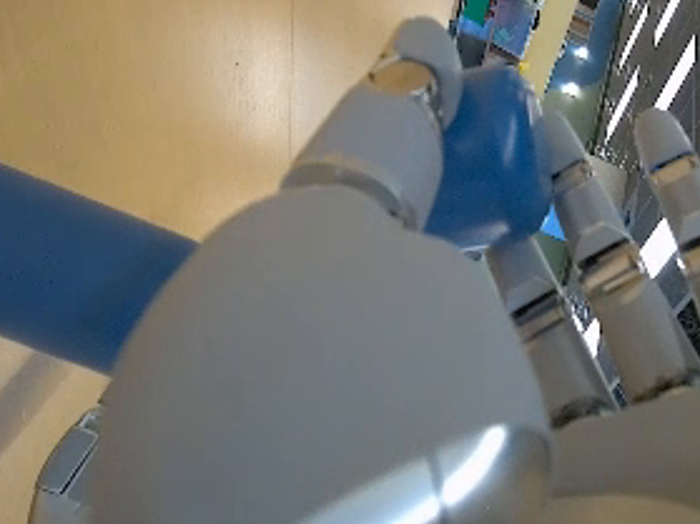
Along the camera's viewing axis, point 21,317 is 29.6 centimetres out.
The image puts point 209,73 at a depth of 63.6 centimetres.
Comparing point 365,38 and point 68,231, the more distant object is point 365,38.
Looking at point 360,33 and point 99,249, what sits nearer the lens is point 99,249.
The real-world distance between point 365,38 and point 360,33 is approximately 3.4 centimetres.
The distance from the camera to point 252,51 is 69.6 centimetres.
